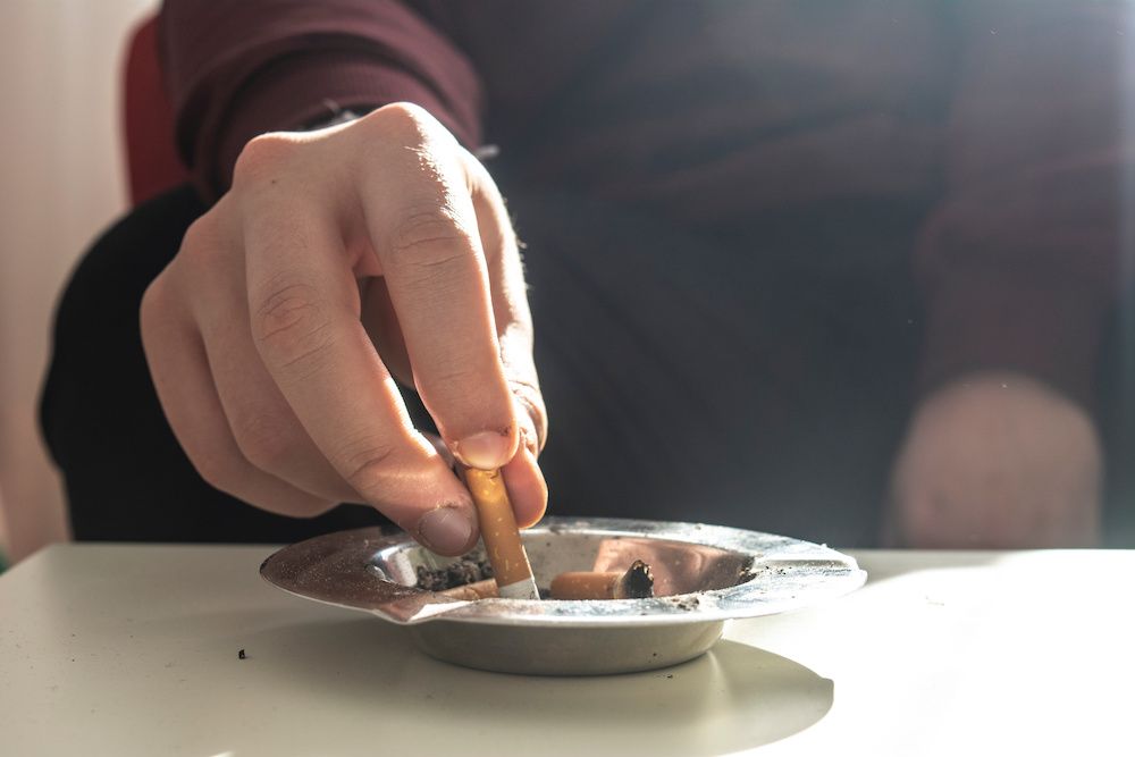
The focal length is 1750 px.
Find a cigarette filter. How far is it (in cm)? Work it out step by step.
Position in the image: (501, 535)
Edges: (479, 470), (522, 598)
Size in pixels = sqrt((522 - 479)^2 + (598 - 470)^2) = 135 px
Actual size: about 2.9 cm
Depth = focal length * actual size / size in pixels = 1750 * 2.9 / 135 = 37.6 cm
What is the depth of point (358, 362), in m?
0.382
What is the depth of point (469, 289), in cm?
37.9
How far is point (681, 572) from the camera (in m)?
0.420
